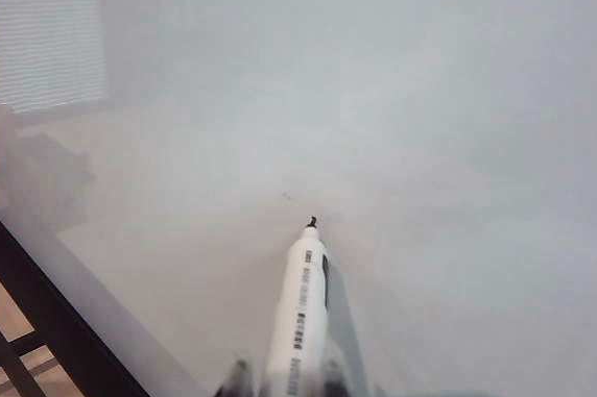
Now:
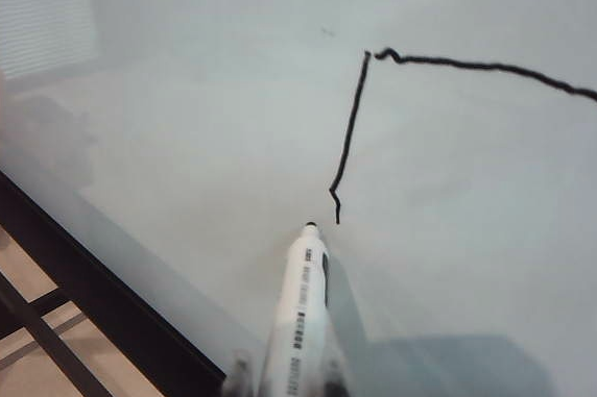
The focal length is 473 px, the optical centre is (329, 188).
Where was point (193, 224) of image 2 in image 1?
[173, 309]
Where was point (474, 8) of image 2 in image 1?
[383, 211]
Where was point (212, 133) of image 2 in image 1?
[196, 243]
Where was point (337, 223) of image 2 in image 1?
hidden
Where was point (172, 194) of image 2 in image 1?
[158, 281]
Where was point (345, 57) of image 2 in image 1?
[299, 217]
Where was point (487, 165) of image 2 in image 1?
[394, 317]
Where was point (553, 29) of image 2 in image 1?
[431, 239]
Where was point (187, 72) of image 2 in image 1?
[180, 193]
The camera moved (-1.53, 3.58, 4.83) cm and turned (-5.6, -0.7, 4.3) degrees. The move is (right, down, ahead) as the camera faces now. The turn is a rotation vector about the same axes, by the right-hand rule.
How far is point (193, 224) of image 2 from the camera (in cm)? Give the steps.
Match in image 1: (173, 309)
Lens distortion: small
With the camera's turn undone = (173, 309) rotated by (5.6, 0.7, -4.3) degrees = (190, 271)
Parallax in y = 271 - 224 = 47 px
Pixels from centre = 271 - 188 = 83 px
Depth = (focal length * move down - pixels from centre * move ahead) / parallax = (473 * 3.58 - 83 * 4.83) / 47 = (1693.34 - 400.89) / 47 = 1292.45 / 47 = 27.5 cm
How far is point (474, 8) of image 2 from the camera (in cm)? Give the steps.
Match in image 1: (383, 211)
Lens distortion: small
With the camera's turn undone = (383, 211) rotated by (5.6, 0.7, -4.3) degrees = (389, 160)
Parallax in y = 160 - 8 = 152 px
Pixels from centre = 160 - 188 = -28 px
Depth = (focal length * move down - pixels from centre * move ahead) / parallax = (473 * 3.58 - (-28) * 4.83) / 152 = (1693.34 - (-135.24)) / 152 = 1828.58 / 152 = 12.0 cm
